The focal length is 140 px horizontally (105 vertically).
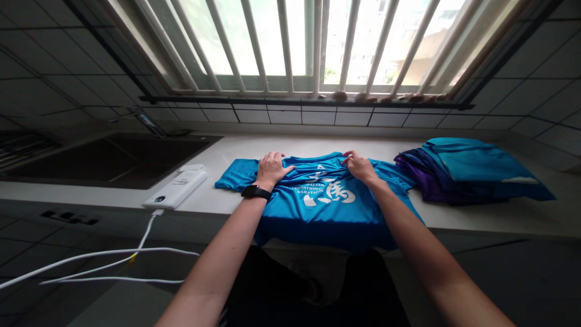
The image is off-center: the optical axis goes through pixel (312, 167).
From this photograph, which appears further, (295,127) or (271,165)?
(295,127)

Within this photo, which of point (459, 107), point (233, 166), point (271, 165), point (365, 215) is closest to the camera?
point (365, 215)

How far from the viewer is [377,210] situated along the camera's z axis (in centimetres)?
33.7

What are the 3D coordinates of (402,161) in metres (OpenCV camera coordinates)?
(0.281, -0.025, 0.445)

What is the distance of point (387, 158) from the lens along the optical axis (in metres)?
0.550

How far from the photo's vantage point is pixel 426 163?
40.3 cm

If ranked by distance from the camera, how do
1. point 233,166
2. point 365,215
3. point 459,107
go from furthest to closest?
point 459,107 → point 233,166 → point 365,215

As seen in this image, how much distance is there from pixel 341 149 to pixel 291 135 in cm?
28.3

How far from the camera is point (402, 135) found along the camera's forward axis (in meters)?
0.679

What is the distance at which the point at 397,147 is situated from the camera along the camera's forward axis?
0.624 metres

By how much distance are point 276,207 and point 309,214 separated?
3.26 inches

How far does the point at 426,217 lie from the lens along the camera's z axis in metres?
0.326

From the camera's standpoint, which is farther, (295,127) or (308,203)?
(295,127)

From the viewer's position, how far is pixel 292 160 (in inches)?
18.99

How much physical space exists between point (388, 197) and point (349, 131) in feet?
1.598

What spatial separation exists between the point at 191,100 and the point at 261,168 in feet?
1.900

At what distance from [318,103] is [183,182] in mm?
577

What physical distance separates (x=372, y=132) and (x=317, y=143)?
0.274m

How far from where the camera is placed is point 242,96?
58.0 centimetres

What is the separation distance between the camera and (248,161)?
1.678 feet

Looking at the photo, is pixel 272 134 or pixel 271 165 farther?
pixel 272 134

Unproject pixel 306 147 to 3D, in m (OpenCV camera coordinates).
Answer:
(-0.027, -0.122, 0.654)

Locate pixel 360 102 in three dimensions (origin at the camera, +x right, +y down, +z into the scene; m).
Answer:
(0.188, -0.339, 0.558)
